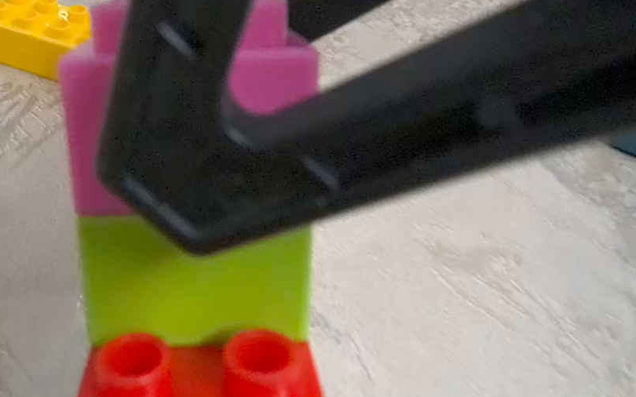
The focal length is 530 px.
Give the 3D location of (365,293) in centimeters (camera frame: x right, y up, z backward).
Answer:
(1.3, -2.9, -18.6)

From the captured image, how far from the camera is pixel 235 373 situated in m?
0.065

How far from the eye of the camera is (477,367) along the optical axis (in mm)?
178

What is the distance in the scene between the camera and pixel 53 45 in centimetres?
20.7

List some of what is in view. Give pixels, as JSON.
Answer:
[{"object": "pink top brick", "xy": [85, 125]}]

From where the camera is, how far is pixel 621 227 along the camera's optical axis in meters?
0.248

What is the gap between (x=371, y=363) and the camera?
0.167 m

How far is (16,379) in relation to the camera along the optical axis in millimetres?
129

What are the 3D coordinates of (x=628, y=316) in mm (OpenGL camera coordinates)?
(104, -38, -212)

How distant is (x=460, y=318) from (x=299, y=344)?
12.4cm

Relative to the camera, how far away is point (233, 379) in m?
0.066

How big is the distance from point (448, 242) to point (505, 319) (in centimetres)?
3.2

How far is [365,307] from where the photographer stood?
18.1 cm
